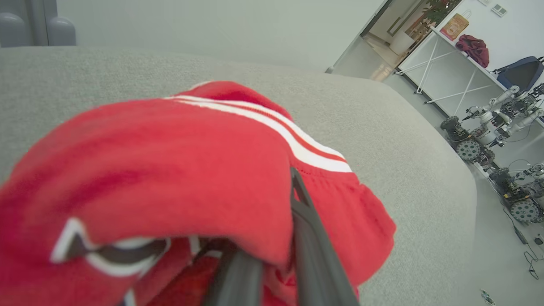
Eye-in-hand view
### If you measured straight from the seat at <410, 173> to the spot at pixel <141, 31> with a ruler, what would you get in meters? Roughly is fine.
0.6 metres

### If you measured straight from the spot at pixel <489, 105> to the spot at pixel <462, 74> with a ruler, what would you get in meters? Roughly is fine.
0.7 metres

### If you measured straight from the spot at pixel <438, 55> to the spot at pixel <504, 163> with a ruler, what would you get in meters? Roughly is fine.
1.7 metres

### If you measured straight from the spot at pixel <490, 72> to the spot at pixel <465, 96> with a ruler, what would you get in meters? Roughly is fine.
0.4 metres

